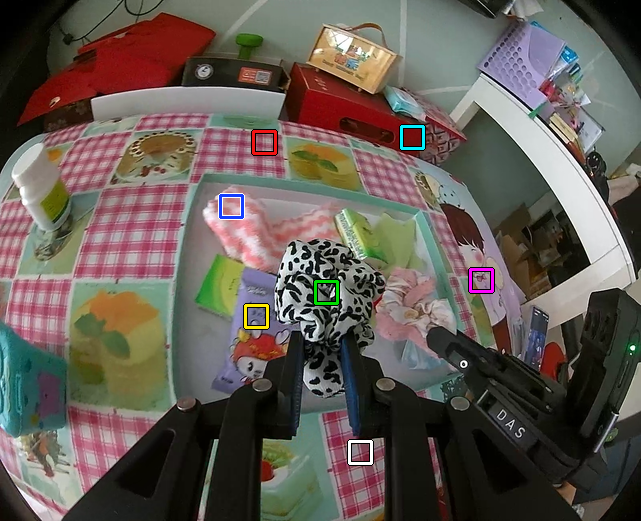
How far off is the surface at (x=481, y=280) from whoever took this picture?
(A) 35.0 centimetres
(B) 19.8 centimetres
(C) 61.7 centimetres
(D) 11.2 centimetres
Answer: A
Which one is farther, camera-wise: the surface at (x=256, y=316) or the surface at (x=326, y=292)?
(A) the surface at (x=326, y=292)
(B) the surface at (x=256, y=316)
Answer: B
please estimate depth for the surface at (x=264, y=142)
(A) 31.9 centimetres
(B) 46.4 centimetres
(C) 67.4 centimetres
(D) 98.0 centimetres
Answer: A
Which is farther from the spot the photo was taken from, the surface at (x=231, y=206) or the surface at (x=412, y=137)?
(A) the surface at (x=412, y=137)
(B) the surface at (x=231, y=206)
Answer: A
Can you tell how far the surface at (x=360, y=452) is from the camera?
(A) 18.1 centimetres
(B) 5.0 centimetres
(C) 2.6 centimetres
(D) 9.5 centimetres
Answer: A
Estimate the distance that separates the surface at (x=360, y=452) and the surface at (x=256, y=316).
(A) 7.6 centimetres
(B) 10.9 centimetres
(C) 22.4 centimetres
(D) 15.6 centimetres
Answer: D
